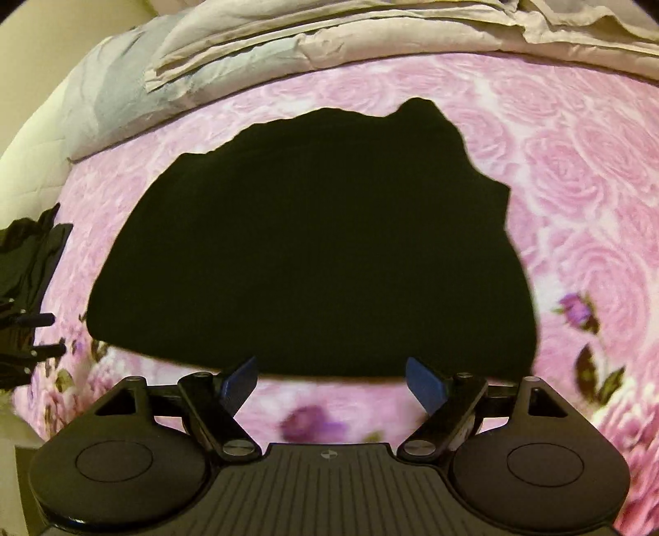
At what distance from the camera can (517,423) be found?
60mm

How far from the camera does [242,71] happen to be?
0.437 metres

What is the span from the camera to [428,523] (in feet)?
0.122

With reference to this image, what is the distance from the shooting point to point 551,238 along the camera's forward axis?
0.210m

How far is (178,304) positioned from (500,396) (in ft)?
0.939

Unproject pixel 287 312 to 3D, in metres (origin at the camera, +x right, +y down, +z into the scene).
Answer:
(-0.031, 0.020, 0.247)

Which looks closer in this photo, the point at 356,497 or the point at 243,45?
the point at 356,497

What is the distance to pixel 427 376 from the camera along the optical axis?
0.102m

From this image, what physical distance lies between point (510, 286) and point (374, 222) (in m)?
0.129

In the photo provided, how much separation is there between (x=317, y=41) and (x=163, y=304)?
1.561ft

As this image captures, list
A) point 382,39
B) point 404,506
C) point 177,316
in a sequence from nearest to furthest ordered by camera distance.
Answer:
point 404,506
point 177,316
point 382,39

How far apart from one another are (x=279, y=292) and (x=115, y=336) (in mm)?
218

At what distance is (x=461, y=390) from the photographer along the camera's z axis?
82 mm

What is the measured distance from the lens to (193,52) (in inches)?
16.66

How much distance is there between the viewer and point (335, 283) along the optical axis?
247 mm

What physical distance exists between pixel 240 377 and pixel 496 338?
18.0cm

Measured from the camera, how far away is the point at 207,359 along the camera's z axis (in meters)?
0.249

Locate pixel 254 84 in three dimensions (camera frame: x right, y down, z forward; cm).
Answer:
(-13.3, -37.5, 46.4)

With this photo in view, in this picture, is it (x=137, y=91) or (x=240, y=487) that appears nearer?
(x=240, y=487)

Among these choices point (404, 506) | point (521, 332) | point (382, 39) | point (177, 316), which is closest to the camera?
point (404, 506)

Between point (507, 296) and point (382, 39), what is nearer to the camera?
point (507, 296)

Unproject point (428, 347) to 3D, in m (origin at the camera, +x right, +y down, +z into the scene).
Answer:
(0.073, 0.043, 0.207)

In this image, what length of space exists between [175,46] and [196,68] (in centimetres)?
7.6
